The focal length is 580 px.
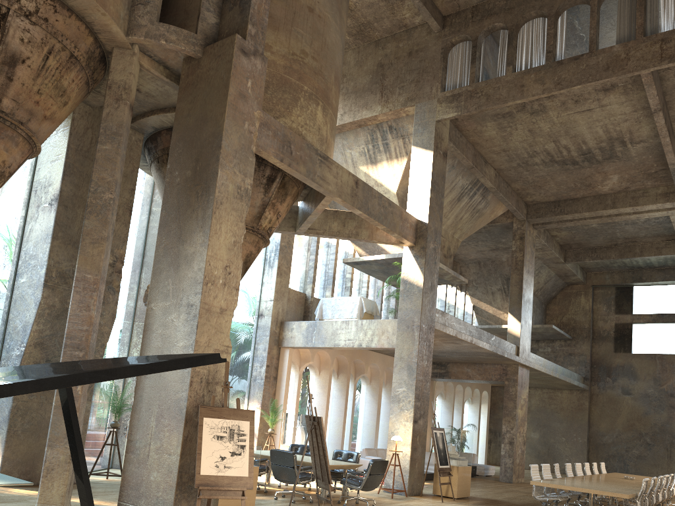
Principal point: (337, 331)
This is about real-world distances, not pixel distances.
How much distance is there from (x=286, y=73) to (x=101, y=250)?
4.83 m

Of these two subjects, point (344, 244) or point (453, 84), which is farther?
point (344, 244)

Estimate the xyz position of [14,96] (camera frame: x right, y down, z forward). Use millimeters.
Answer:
(-4078, -2969, 7322)

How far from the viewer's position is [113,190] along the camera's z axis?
25.6 feet

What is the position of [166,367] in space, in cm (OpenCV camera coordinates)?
(-21, 4, 70)

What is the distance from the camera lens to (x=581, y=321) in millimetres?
27004

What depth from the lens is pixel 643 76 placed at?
11535 millimetres

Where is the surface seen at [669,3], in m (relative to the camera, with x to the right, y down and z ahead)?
(6.62, -6.54, 11.55)

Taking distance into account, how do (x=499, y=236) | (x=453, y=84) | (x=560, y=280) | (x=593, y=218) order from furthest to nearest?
1. (x=560, y=280)
2. (x=499, y=236)
3. (x=593, y=218)
4. (x=453, y=84)

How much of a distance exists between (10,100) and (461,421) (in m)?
21.4

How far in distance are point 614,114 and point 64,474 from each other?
13977 millimetres

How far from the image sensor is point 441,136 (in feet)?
46.3

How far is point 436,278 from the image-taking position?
13815 millimetres

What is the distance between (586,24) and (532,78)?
644cm

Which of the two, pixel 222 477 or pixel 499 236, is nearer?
pixel 222 477

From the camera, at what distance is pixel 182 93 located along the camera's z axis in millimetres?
8234

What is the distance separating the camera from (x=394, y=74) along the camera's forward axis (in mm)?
14883

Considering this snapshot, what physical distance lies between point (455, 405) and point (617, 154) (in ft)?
42.1

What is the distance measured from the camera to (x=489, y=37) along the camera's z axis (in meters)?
17.7

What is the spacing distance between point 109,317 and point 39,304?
122cm

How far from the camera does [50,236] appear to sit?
929 centimetres

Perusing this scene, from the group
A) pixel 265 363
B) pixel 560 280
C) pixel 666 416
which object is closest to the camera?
pixel 265 363

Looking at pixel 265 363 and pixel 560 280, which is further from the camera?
pixel 560 280
